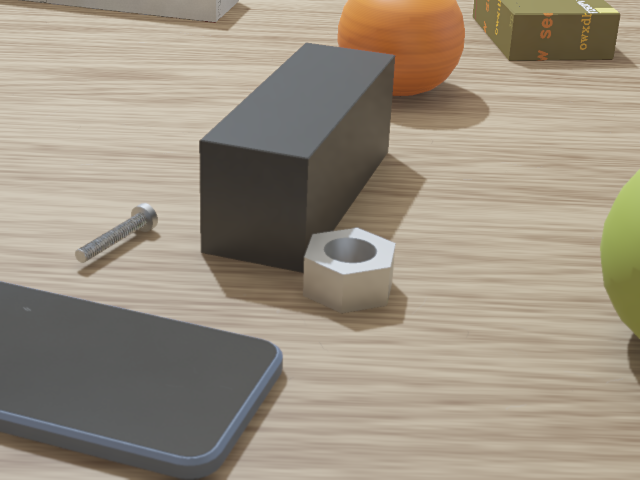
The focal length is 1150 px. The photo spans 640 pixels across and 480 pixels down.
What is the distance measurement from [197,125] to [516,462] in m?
0.284

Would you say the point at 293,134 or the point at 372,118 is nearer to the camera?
the point at 293,134

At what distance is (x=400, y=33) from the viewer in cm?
58.5

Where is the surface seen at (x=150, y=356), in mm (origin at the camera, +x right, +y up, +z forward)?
(-56, -39, 383)

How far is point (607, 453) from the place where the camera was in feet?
1.182

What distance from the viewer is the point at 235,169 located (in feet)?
1.445

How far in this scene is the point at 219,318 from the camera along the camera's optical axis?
0.421 meters

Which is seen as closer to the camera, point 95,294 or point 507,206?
point 95,294

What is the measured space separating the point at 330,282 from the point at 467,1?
16.39 inches

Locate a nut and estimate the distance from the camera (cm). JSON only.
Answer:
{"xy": [348, 279], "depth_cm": 42.0}

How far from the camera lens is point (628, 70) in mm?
676

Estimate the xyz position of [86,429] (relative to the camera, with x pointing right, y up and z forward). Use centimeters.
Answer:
(-7.0, -5.7, 34.8)

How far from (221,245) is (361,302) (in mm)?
66

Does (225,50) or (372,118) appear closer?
(372,118)

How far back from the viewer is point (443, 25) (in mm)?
591

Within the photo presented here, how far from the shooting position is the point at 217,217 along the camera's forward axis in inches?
17.82

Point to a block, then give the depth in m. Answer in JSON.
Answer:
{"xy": [294, 155], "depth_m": 0.430}

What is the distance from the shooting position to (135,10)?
2.407ft

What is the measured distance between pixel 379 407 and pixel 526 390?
0.052 m
